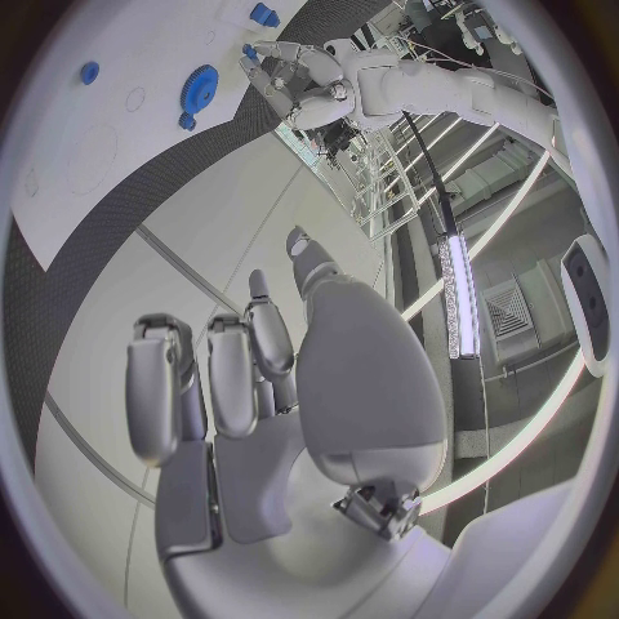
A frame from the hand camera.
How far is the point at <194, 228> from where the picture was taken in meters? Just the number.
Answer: 0.702
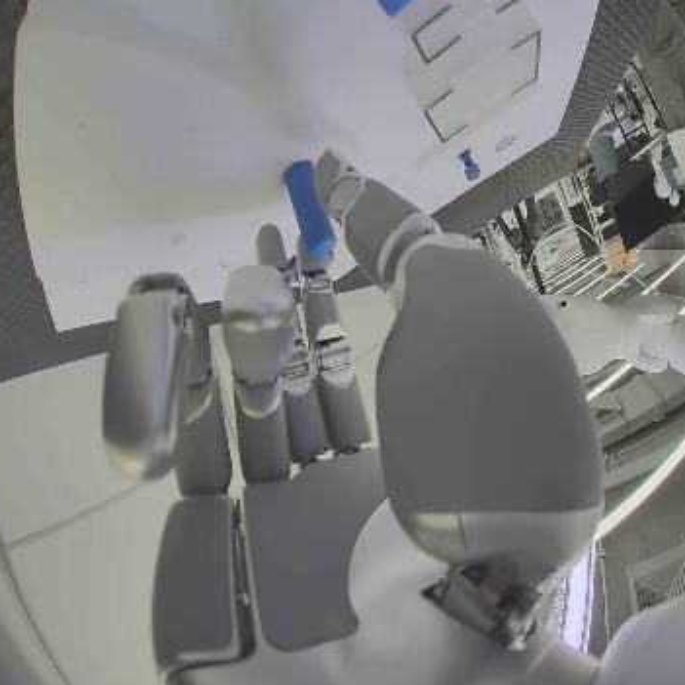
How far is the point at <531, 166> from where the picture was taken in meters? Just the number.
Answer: 0.300
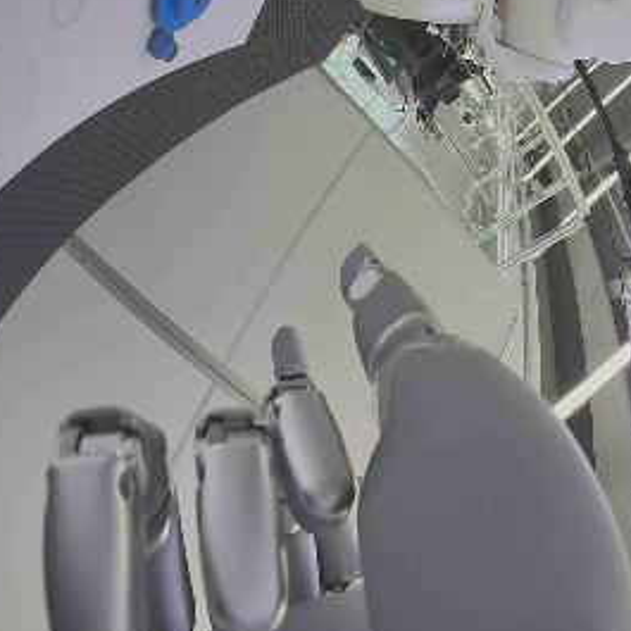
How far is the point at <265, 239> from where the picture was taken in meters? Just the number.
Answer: 0.901
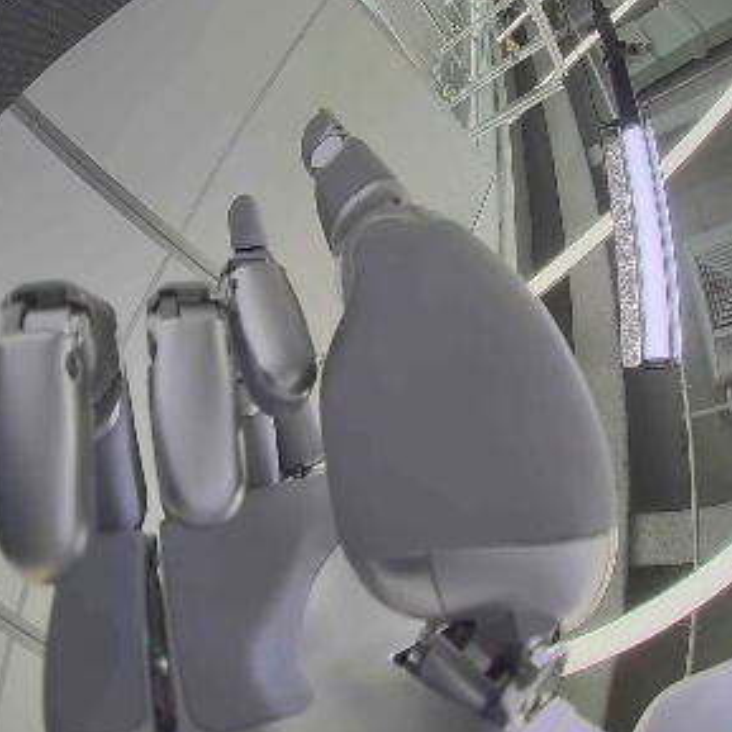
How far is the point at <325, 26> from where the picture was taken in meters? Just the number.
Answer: 0.729
